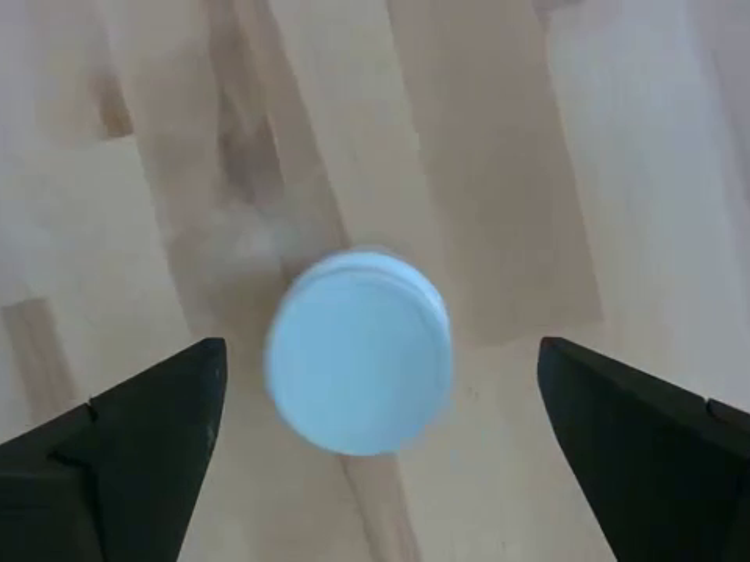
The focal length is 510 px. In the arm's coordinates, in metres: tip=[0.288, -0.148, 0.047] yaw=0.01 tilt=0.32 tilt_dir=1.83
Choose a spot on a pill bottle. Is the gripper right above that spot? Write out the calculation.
Pill bottle: pixel (358, 355)
Spot straight below the gripper: (397, 368)
Gap right in the picture ~ -0.008 m
Gap up in the picture ~ 0.005 m
Picture right, in the arm's axes = (cos(yaw), sin(yaw)) = (cos(0.01), sin(0.01)) = (1.000, 0.010)
Picture up, in the arm's axes = (-sin(yaw), cos(yaw)) = (-0.010, 1.000)
Move = gap right * picture right + gap up * picture up = -0.008 * (1.000, 0.010) + 0.005 * (-0.010, 1.000) = (-0.008, 0.005) m
Target = tip + move = (0.288, -0.148) + (-0.008, 0.005) = (0.280, -0.143) m
Length of the move = sqrt((-0.008)**2 + 0.005**2) = 0.009 m
Lined up (within 0.02 m)? 0.009 < 0.02, so yes
